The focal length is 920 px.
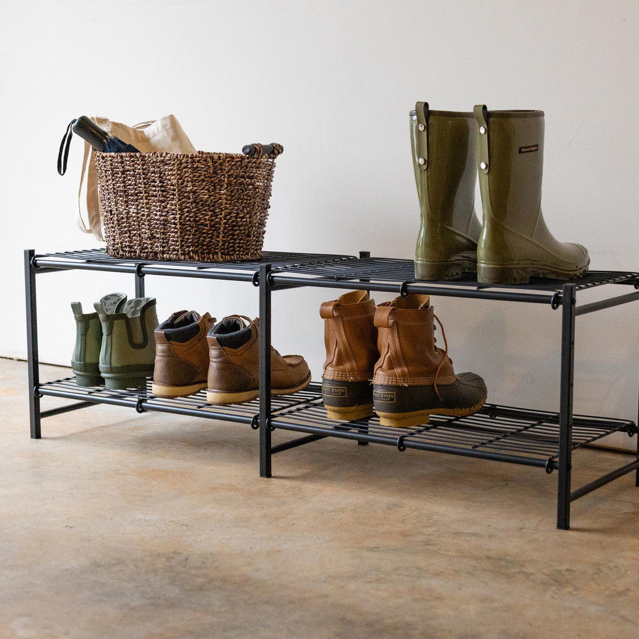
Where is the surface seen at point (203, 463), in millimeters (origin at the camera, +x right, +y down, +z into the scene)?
(-303, 376, 2421)

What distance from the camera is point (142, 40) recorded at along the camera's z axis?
3.24 m

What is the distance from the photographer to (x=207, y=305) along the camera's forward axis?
327 centimetres

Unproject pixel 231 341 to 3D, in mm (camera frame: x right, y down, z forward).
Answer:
(-224, 57, 2352)

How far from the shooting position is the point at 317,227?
298 cm

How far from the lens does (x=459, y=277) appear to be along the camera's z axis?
209 centimetres

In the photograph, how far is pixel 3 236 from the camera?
3.76 meters

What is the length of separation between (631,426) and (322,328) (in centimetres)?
110

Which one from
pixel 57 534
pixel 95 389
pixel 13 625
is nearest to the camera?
pixel 13 625

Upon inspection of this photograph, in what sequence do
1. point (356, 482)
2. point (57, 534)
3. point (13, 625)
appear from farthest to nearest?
point (356, 482)
point (57, 534)
point (13, 625)

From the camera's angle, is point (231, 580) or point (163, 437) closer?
point (231, 580)

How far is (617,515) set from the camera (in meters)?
2.01

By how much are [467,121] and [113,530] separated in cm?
116

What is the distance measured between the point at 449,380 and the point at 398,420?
17 centimetres

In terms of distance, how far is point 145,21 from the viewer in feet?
10.6

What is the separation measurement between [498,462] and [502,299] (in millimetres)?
700

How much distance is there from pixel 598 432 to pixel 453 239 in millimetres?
646

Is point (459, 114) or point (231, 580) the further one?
point (459, 114)

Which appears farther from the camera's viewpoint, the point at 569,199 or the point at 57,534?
the point at 569,199

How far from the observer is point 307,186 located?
297 cm

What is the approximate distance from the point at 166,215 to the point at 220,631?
3.94 ft

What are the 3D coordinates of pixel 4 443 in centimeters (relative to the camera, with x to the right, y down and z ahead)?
(-89, 35, 261)

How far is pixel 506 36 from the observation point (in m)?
2.54
